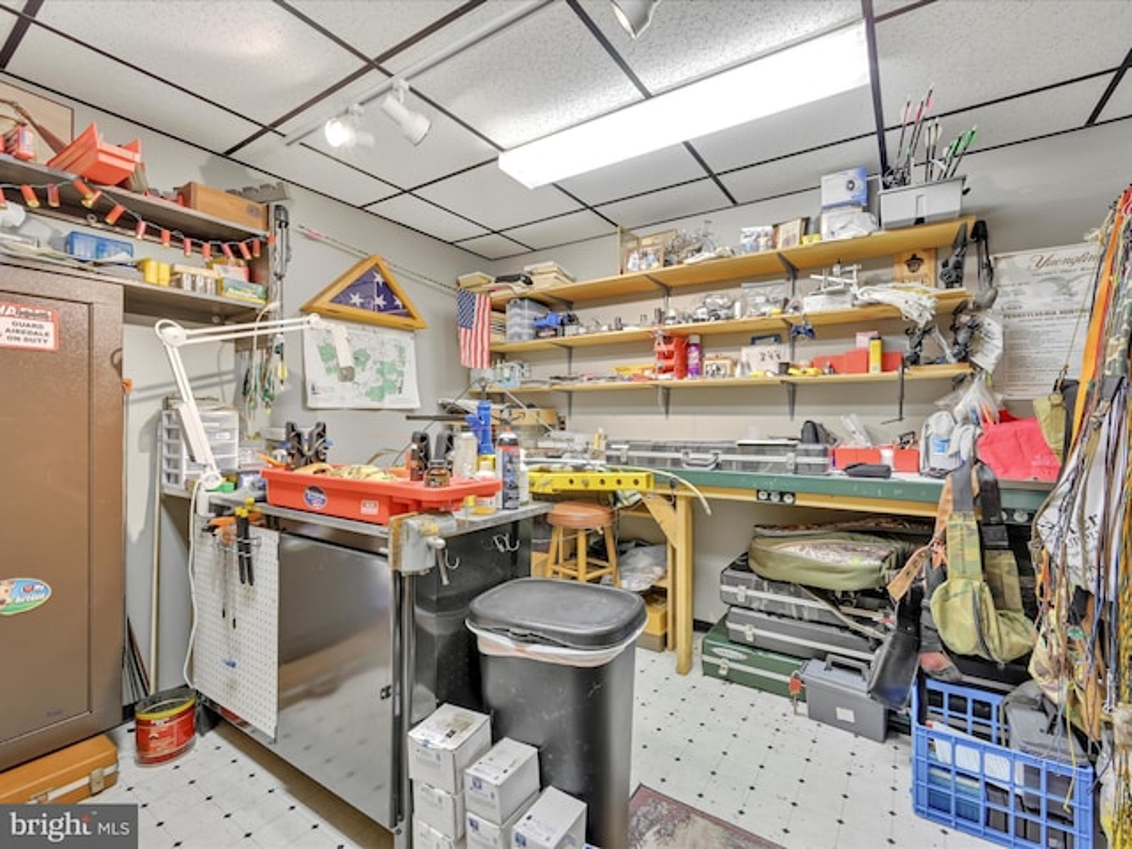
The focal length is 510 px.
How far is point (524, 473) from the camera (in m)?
1.827
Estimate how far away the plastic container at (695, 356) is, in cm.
317.4
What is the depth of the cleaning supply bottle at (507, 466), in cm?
173.1
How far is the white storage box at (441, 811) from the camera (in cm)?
130.4
